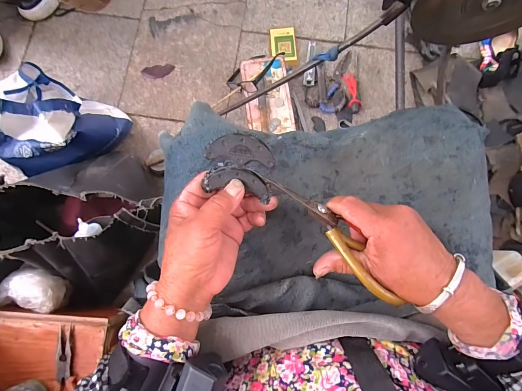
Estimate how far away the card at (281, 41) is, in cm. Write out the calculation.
Endpoints: (286, 27), (286, 61)
Actual span: about 9.4 cm
Apparent span = 61 - 27 = 34 px
Focal length: about 300 px
Distance = focal length * actual span / apparent span = 300 * 9.4 / 34 = 82.9 cm
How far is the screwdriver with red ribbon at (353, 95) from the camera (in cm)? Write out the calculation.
Endpoints: (348, 72), (357, 113)
Actual span: about 10.9 cm
Apparent span = sqrt((357 - 348)^2 + (113 - 72)^2) = 42 px
Distance = focal length * actual span / apparent span = 300 * 10.9 / 42 = 77.9 cm
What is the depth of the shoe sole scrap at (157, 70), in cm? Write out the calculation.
Endpoints: (141, 73), (175, 67)
Actual span: about 9.4 cm
Apparent span = sqrt((175 - 141)^2 + (73 - 67)^2) = 35 px
Distance = focal length * actual span / apparent span = 300 * 9.4 / 35 = 80.6 cm
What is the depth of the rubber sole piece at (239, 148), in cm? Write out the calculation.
Endpoints: (206, 149), (274, 157)
Actual span: about 6.0 cm
Apparent span = sqrt((274 - 206)^2 + (157 - 149)^2) = 68 px
Distance = focal length * actual span / apparent span = 300 * 6.0 / 68 = 26.5 cm
